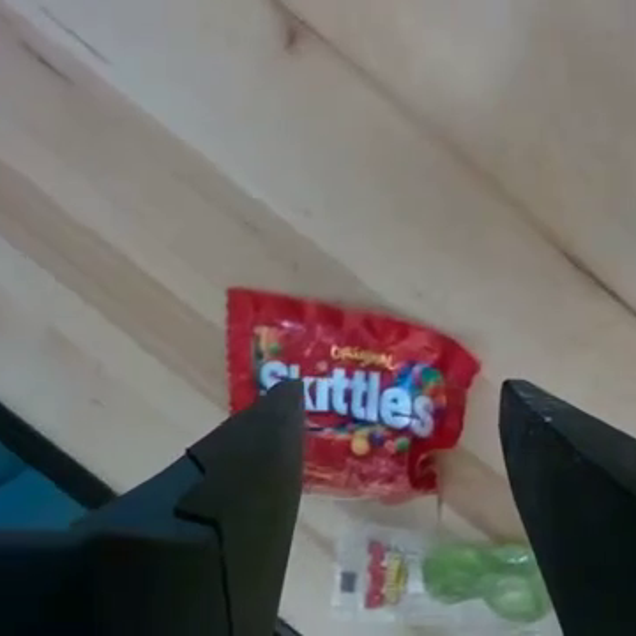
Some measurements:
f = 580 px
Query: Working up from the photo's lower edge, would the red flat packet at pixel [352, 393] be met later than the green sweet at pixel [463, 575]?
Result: Yes
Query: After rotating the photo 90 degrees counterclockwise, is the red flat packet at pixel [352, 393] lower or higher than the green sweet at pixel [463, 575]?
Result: Lower
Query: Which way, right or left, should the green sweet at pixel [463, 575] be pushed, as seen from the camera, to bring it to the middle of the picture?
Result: Left
